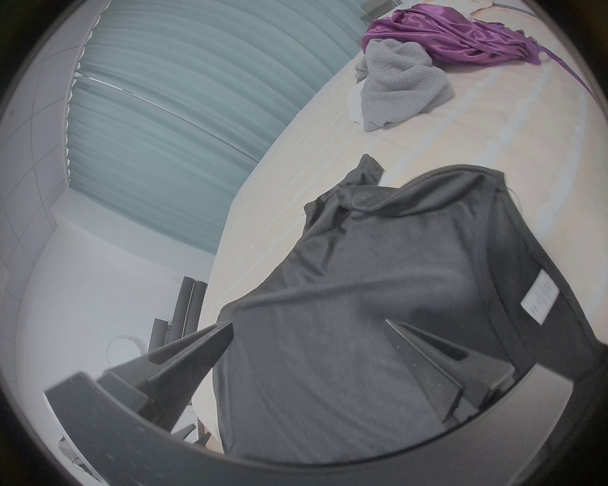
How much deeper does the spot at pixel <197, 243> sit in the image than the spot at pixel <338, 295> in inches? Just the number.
76.7
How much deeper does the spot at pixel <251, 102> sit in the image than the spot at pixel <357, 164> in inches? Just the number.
30.3
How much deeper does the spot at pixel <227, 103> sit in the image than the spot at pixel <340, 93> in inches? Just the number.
20.8
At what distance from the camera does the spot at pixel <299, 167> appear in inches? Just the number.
16.2
